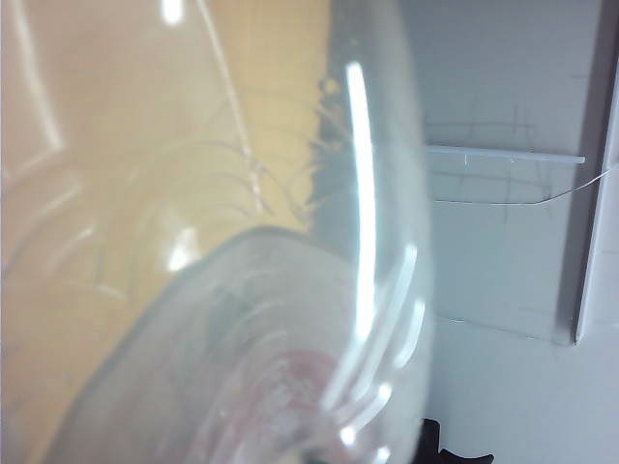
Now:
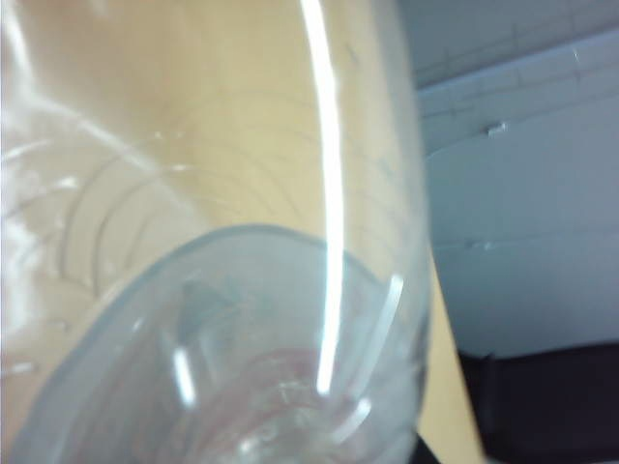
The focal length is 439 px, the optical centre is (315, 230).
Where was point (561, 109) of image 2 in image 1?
[440, 202]
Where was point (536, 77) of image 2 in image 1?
[429, 168]
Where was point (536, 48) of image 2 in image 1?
[437, 144]
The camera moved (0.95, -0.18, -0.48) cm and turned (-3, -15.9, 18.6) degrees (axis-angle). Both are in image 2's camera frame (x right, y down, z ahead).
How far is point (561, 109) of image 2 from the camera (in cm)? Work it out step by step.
In image 1: (440, 202)
Lens distortion: small
Without the rotation = (440, 202) rotated by (3, 15.9, -18.6) degrees = (564, 109)
Shift in x = 564 - 561 = 3 px, too small to triangulate
Depth by eye ≈ 142.4 cm
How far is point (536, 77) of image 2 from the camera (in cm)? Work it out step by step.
In image 1: (429, 168)
Lens distortion: small
Without the rotation = (429, 168) rotated by (3, 15.9, -18.6) degrees = (538, 77)
Shift in x = 538 - 536 = 2 px, too small to triangulate
Depth by eye ≈ 144.1 cm
